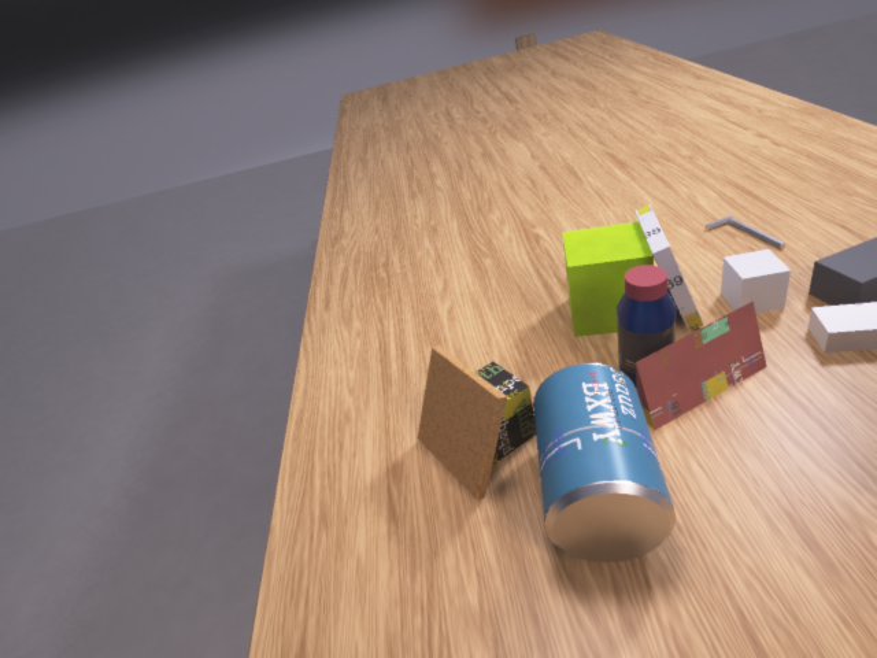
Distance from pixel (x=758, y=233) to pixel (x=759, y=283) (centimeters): 14.0 cm
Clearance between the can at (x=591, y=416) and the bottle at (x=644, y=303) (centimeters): 4.7 cm
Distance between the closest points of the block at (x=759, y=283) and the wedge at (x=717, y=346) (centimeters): 5.5 cm
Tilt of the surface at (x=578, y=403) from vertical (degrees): 79°
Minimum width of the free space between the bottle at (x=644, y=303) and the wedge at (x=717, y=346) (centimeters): 1.3 cm
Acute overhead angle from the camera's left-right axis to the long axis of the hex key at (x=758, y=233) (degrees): 73°
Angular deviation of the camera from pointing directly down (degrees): 56°
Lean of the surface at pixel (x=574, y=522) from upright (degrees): 0°
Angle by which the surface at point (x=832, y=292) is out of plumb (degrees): 0°
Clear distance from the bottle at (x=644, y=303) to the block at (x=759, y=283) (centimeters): 9.0 cm
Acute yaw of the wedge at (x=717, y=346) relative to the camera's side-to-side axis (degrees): 26°
